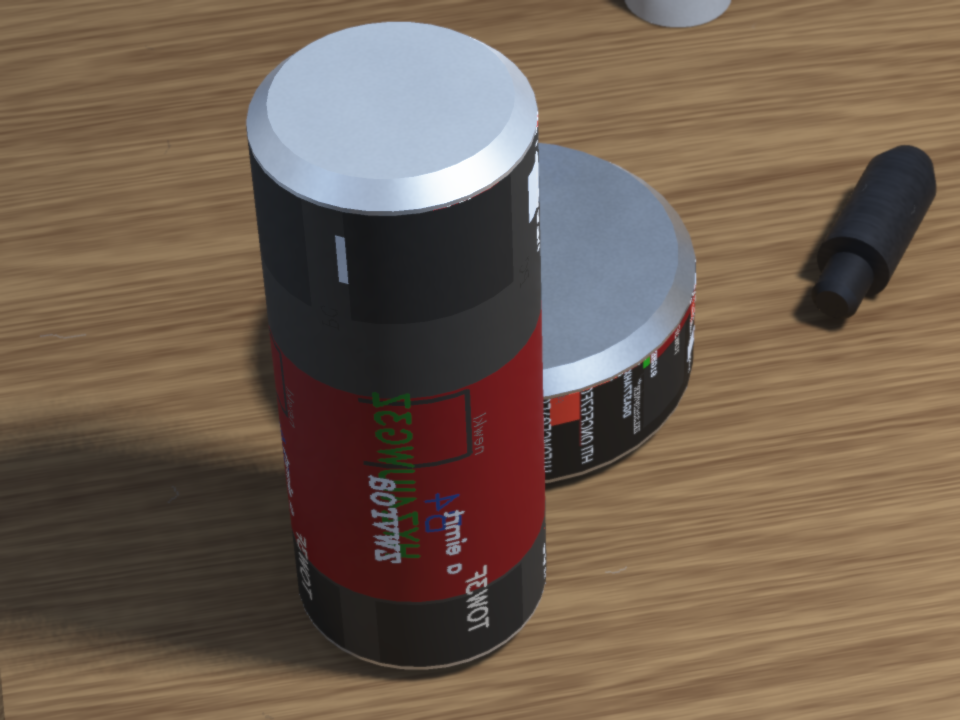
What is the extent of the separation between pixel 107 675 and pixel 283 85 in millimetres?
144

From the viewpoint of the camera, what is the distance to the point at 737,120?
70.5cm

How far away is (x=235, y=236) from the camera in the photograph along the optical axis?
679 millimetres

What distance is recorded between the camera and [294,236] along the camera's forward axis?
500 millimetres

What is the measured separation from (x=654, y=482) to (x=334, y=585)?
87 mm

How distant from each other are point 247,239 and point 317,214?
189 millimetres

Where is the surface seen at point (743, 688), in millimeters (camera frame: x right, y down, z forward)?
(54, 68, 574)

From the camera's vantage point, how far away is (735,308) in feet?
2.152

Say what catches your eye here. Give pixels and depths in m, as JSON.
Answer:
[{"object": "can", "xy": [406, 336], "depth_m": 0.508}]

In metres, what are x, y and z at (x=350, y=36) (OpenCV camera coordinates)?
(-0.024, -0.060, 0.517)

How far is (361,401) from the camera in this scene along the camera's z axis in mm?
522

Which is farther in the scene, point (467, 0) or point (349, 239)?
point (467, 0)

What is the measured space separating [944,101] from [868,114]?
2.0 cm

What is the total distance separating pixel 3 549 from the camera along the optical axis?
1.995ft

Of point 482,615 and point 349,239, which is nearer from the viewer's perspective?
point 349,239

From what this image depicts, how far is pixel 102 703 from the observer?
57.6 cm

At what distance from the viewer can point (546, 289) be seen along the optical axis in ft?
2.005
